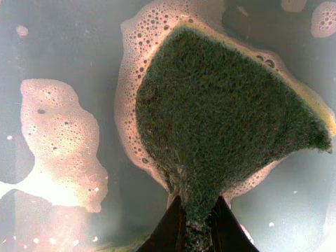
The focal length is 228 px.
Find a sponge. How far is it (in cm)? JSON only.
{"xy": [217, 126], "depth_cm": 7.9}
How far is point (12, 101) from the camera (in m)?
0.082
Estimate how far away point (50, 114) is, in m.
0.083
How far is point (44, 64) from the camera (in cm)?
7.9
